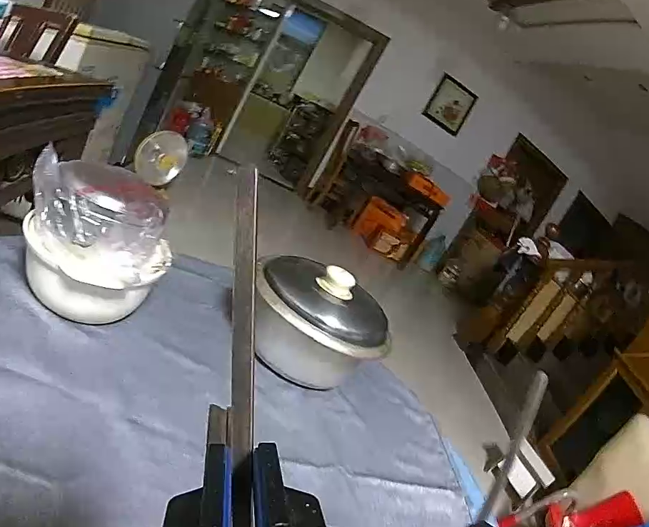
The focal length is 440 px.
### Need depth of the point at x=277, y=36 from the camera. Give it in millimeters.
4199 millimeters.

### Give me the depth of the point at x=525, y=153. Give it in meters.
4.796 meters.

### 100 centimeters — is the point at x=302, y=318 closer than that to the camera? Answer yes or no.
Yes.

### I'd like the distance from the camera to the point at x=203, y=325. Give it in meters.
0.567 meters.

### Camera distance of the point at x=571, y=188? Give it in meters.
4.943 meters.

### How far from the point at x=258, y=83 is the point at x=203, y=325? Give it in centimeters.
458.1 centimeters.

